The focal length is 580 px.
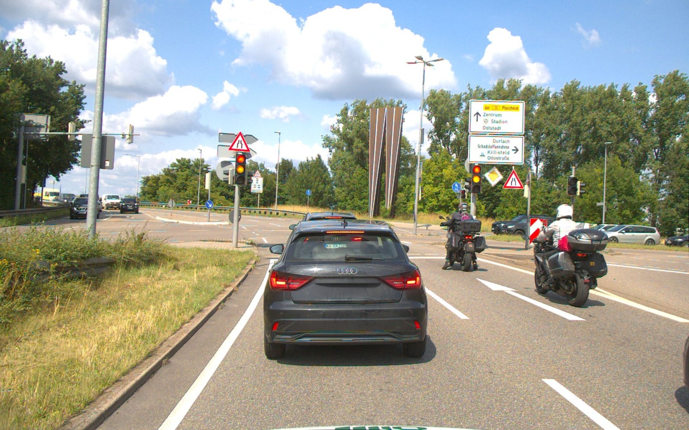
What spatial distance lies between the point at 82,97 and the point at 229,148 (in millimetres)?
39223

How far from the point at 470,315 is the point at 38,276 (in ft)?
18.9

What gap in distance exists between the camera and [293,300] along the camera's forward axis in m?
5.67

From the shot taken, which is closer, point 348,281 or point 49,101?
point 348,281

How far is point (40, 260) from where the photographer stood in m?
8.08

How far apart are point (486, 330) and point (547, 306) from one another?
8.24 ft

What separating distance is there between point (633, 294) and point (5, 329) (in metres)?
10.5

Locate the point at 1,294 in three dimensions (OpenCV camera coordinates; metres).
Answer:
(-3.76, 0.85, 6.24)

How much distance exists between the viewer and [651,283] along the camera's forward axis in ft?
44.5

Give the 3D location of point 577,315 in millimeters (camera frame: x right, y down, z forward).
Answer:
(3457, 1514, 8803)

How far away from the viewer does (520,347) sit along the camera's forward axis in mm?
6719

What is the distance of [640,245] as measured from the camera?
3552 cm

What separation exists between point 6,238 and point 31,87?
40881 mm

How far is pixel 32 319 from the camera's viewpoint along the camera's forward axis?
637cm

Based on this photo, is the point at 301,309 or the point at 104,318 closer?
the point at 301,309

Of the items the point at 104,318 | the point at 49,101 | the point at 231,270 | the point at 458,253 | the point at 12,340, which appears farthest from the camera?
the point at 49,101

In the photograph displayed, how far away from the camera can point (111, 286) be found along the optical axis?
9.46 meters

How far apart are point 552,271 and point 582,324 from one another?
2.08 m

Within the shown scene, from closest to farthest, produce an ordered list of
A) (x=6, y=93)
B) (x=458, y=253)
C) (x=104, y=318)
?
1. (x=104, y=318)
2. (x=458, y=253)
3. (x=6, y=93)

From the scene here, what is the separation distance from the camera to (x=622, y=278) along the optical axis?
46.9ft

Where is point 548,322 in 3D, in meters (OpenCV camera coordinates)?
(2.80, 1.50, 8.20)

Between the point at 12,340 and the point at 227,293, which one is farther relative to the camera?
the point at 227,293

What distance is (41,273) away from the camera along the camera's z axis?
7.40 m
